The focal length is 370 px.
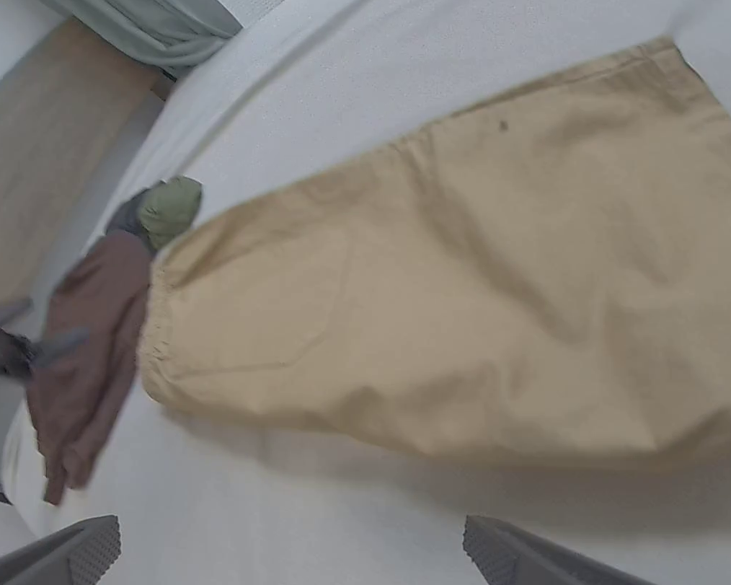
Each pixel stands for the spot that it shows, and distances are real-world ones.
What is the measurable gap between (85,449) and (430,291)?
1.352 ft

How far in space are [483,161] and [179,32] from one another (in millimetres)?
1290

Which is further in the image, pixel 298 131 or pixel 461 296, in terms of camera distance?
pixel 298 131

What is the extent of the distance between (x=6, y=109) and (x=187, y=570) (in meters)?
1.199

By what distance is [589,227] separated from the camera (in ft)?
0.627

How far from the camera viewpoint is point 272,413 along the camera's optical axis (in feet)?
0.625

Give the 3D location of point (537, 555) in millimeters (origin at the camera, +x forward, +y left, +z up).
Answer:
(65, -39, -53)

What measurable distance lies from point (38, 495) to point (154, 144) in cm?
86.1

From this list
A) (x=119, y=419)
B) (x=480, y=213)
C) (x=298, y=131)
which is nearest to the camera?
(x=480, y=213)

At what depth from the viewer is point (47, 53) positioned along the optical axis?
2.581 ft

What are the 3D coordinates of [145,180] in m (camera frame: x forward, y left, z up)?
(0.717, 0.468, 0.257)

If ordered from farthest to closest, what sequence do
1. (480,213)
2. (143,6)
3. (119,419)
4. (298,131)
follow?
(143,6) > (298,131) > (119,419) > (480,213)

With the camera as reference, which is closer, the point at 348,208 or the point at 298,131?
the point at 348,208

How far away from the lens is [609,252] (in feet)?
0.591

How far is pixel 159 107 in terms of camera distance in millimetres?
1113

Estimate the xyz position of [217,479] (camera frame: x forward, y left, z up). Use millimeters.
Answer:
(238, 105, -137)

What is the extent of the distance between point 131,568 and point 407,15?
68.1 cm

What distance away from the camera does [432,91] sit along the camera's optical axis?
324mm

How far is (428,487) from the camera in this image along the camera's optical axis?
17.1cm

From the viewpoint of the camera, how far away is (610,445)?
12.1cm

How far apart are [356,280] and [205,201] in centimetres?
34.7

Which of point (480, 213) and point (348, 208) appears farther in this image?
point (348, 208)

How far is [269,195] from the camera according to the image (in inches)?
12.13
